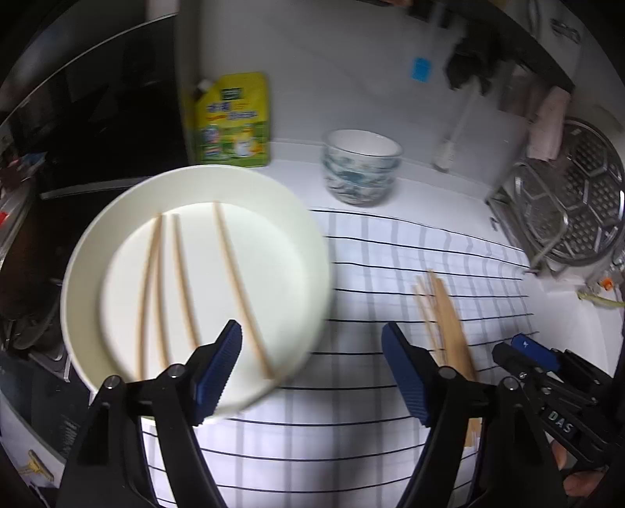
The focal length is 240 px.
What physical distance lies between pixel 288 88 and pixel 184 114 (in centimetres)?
17.6

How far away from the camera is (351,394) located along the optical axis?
22.3 cm

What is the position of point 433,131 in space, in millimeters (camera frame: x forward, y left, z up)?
(378, -240, 257)

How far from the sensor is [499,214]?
0.439 metres

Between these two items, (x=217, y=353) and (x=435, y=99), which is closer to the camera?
(x=217, y=353)

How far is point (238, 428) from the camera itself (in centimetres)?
18.6

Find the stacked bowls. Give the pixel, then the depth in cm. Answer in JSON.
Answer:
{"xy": [359, 167], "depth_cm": 30.2}

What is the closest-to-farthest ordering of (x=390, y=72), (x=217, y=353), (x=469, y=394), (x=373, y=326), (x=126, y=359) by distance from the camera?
1. (x=469, y=394)
2. (x=217, y=353)
3. (x=126, y=359)
4. (x=373, y=326)
5. (x=390, y=72)

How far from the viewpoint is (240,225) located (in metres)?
0.296

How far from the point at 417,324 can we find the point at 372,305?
6.7cm

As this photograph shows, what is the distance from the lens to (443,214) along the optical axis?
1.383 feet

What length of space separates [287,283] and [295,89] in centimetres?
32.2

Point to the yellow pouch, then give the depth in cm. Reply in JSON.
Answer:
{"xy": [234, 117], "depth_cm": 34.4}

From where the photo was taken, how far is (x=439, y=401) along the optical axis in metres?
0.063

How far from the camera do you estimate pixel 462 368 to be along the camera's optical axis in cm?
24.6

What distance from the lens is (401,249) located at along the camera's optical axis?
34.1cm

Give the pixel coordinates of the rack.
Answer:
[566, 203]

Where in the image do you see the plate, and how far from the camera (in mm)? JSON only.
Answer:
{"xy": [305, 249], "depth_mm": 265}

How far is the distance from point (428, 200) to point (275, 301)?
1.229ft

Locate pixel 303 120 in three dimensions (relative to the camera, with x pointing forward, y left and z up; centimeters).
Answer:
(37.9, 1.5, 25.5)

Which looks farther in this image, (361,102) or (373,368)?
(361,102)
